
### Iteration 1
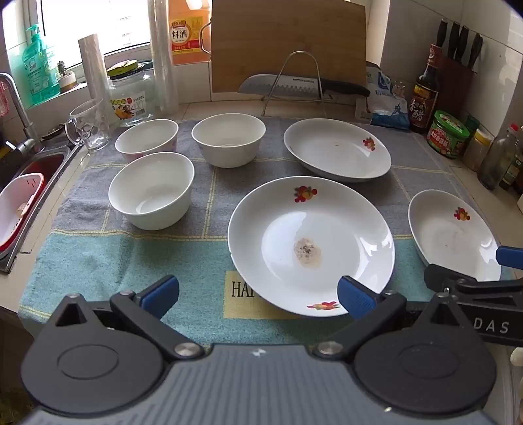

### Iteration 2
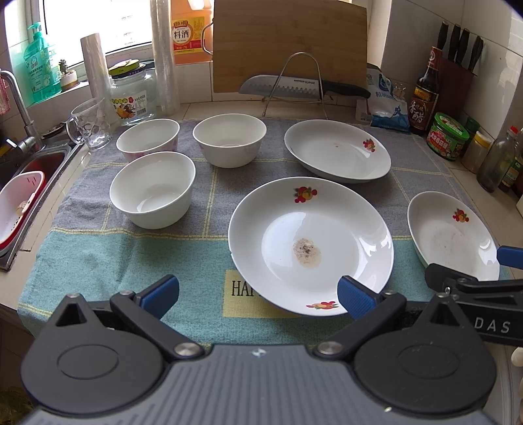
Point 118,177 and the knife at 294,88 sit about 37 centimetres from each other.
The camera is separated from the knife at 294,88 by 44 centimetres.
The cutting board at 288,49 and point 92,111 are 39 centimetres apart.
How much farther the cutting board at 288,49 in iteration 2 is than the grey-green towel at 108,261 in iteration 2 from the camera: 17 centimetres.
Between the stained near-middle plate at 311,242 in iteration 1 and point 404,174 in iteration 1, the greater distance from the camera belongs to point 404,174 in iteration 1.
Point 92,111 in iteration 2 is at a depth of 33 centimetres.
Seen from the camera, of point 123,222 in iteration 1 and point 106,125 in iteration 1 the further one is point 106,125 in iteration 1.
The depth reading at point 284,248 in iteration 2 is 25 centimetres.
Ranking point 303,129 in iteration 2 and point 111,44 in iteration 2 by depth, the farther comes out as point 111,44 in iteration 2.
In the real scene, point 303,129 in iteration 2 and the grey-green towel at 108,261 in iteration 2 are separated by 35 centimetres, point to point.
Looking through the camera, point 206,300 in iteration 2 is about 22 centimetres away.
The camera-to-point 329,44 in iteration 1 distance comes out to 39 centimetres.
